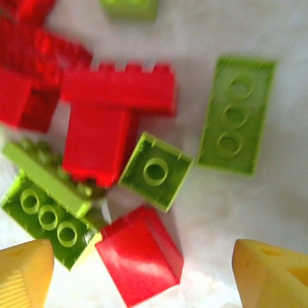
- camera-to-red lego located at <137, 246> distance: 13.3 cm
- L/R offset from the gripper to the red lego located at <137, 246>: left 0.3 cm
